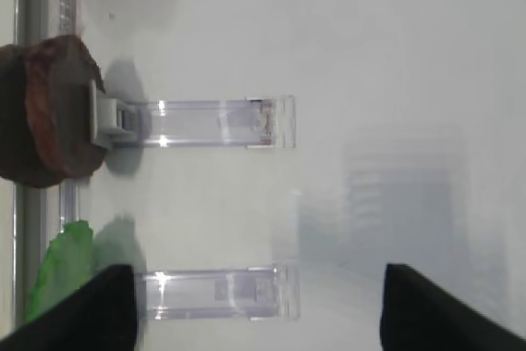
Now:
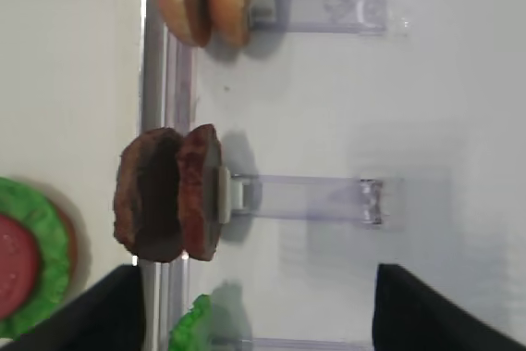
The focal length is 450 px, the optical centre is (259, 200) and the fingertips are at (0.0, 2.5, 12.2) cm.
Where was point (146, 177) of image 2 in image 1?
[1, 88]
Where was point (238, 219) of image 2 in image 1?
[127, 150]
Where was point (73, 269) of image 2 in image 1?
out of view
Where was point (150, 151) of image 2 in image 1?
[6, 61]
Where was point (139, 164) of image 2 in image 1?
out of view
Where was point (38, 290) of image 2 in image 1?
out of view
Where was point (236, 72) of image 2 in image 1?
out of view
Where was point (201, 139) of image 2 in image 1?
[56, 43]
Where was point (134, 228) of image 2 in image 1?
out of view
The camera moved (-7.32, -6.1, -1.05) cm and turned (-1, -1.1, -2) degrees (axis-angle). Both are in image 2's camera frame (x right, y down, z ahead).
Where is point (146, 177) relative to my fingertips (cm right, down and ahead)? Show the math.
Match in image 1: (1, 88)
Lens distortion: small
Corrected for the turn = (1, 88) rotated by (1, 1.1, 2) degrees = (15, 72)
Parallax in x = 15 − 146 = -131 px
Pixels from centre = 15 − 259 = -244 px
Depth = (focal length × move right − pixels from centre × move ahead) ÷ parallax = (450 × (-7.32) − (-244) × (-1.05)) ÷ (-131) = (-3294 − 256.2) ÷ (-131) = -3550.2 ÷ (-131) = 27.1 cm
Right of the camera = (x − centre x) × depth ÷ focal length = (146 − 259) × 27.1 ÷ 450 = -6.8 cm
Down from the camera = (y − centre y) × depth ÷ focal length = (177 − 200) × 27.1 ÷ 450 = -1.4 cm
From the fingertips = (right, down, depth) − fingertips = (-6.8, -1.4, 27.1) − (0.0, 2.5, 12.2) = (-6.8, -3.9, 14.9) cm
Is that point where the fingertips would close? no
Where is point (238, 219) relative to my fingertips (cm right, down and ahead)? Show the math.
Match in image 1: (127, 150)
Lens distortion: small
Corrected for the turn = (127, 150) rotated by (1, 1.1, 2) degrees = (138, 138)
Parallax in x = 138 − 238 = -100 px
Pixels from centre = 138 − 259 = -121 px
Depth = (focal length × move right − pixels from centre × move ahead) ÷ parallax = (450 × (-7.32) − (-121) × (-1.05)) ÷ (-100) = (-3294 − 127.05) ÷ (-100) = -3421.05 ÷ (-100) = 34.2 cm
Right of the camera = (x − centre x) × depth ÷ focal length = (238 − 259) × 34.2 ÷ 450 = -1.6 cm
Down from the camera = (y − centre y) × depth ÷ focal length = (219 − 200) × 34.2 ÷ 450 = 1.4 cm
From the fingertips = (right, down, depth) − fingertips = (-1.6, 1.4, 34.2) − (0.0, 2.5, 12.2) = (-1.6, -1.1, 22.0) cm
Is that point where the fingertips would close? no
